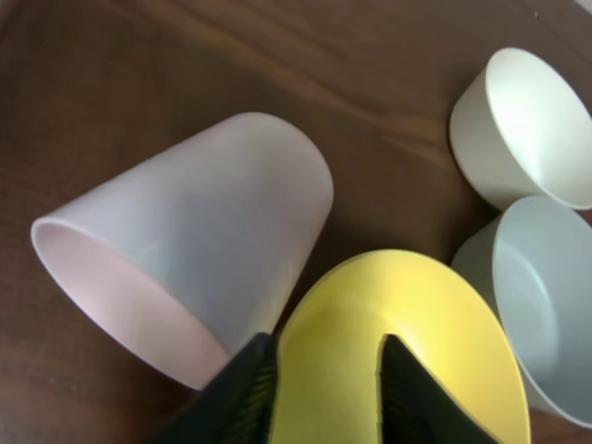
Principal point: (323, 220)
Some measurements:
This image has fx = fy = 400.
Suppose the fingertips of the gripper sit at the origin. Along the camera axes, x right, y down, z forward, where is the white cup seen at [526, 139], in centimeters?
[16.2, -9.9, 22.3]
